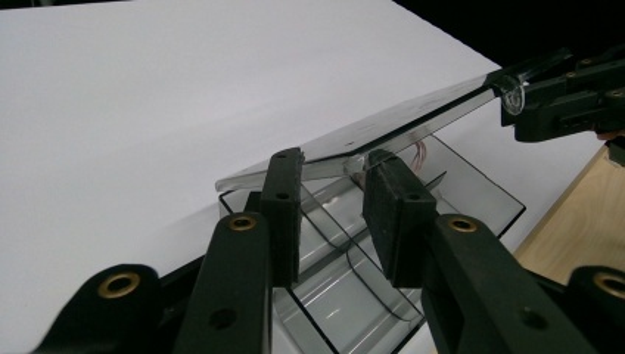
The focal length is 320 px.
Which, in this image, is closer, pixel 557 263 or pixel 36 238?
pixel 36 238

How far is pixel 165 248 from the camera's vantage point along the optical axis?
8.15 inches

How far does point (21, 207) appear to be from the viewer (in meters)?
0.205

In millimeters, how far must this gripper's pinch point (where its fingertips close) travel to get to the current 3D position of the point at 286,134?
197

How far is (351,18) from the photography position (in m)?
0.516

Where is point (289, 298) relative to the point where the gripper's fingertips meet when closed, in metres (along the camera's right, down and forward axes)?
(-0.021, 0.059, 0.048)

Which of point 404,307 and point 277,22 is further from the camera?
point 277,22

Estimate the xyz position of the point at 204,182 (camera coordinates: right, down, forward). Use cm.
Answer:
(-8.4, 0.4, 24.7)

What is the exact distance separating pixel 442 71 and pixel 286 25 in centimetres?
23.1

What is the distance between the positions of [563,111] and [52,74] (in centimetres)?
40.2

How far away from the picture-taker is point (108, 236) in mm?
204

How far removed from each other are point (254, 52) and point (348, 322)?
318mm

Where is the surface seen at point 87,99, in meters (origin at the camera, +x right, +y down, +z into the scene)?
(-0.197, -0.068, 0.278)

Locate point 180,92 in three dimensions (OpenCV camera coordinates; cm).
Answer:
(-12.8, -8.3, 31.0)

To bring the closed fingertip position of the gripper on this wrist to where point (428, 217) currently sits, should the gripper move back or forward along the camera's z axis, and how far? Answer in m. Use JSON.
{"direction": "back", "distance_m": 0.043}

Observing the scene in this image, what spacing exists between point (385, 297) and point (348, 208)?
0.073 meters

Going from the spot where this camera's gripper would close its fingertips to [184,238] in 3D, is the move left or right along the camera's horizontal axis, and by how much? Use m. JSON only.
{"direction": "left", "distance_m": 0.095}

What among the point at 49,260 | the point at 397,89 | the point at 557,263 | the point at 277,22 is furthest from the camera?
the point at 277,22

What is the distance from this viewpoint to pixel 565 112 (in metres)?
0.185

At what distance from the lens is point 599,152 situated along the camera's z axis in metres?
0.418

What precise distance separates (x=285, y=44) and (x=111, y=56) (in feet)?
0.649

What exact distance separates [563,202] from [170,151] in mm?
399

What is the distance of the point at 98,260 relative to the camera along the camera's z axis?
0.194 m

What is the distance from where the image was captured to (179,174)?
9.72 inches

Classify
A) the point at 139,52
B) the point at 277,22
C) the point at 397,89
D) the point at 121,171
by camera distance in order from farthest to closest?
the point at 277,22, the point at 397,89, the point at 139,52, the point at 121,171

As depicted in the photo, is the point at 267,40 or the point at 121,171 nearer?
the point at 121,171

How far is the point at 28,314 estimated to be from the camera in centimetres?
16.8
